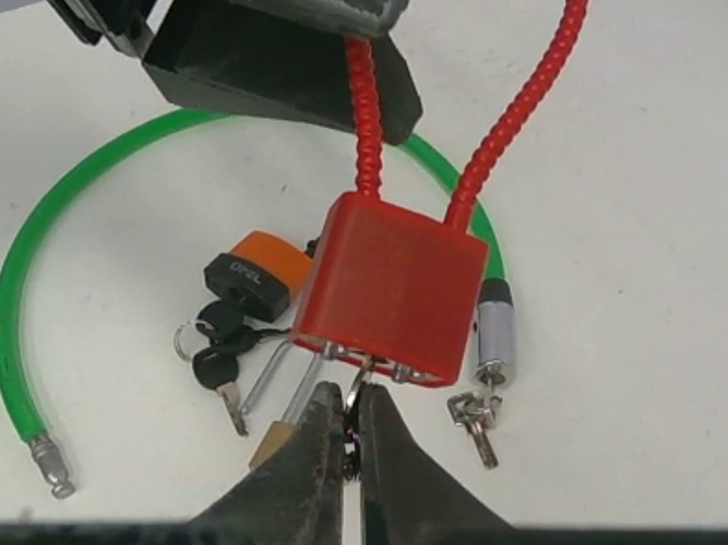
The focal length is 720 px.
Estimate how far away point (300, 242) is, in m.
0.42
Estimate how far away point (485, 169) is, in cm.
15.6
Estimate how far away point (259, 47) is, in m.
0.18
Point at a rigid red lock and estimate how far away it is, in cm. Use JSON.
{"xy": [392, 287], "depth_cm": 13.7}
